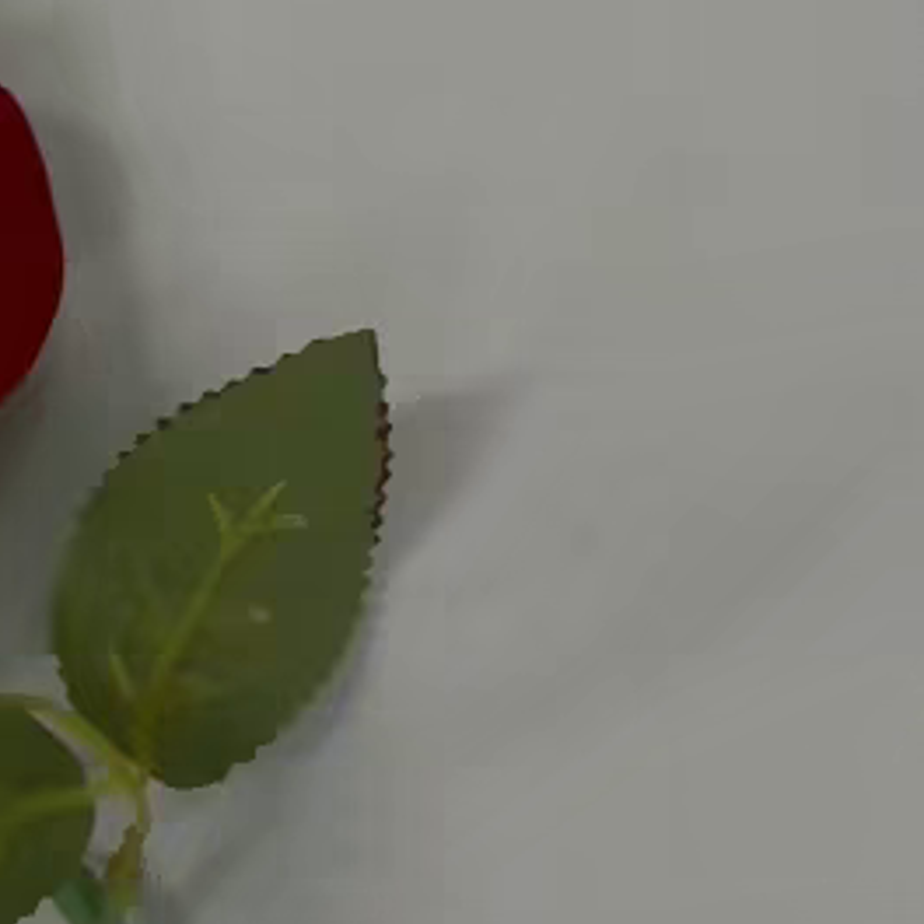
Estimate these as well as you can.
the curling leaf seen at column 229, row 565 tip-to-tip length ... 48 mm.
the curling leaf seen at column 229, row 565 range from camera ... 150 mm.
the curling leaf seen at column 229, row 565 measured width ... 31 mm.
